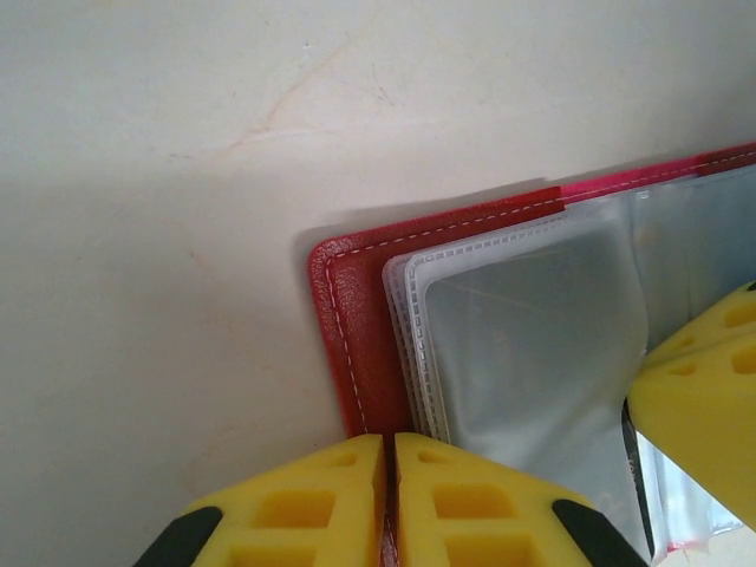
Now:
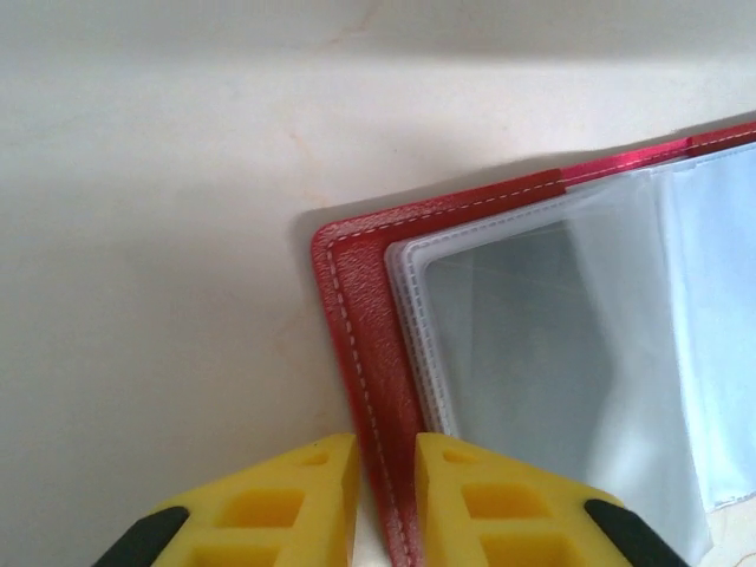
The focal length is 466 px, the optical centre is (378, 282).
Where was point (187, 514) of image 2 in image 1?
on the gripper
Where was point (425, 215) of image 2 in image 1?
moved
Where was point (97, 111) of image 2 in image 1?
out of view
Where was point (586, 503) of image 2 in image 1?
on the gripper
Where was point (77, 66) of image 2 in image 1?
out of view
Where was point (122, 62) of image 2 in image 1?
out of view
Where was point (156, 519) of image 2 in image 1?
on the gripper
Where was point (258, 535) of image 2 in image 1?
on the gripper
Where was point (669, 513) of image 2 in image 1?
out of view
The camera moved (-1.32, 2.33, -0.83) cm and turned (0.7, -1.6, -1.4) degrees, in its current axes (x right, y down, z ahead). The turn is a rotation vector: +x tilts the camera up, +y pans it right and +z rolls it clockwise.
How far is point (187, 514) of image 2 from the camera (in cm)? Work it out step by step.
Match in image 1: it moves with the camera, so can't triangulate
Depth by eye ≈ 6.2 cm
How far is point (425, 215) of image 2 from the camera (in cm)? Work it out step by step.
Match in image 1: it moved, so can't triangulate
Depth by eye ≈ 9.7 cm
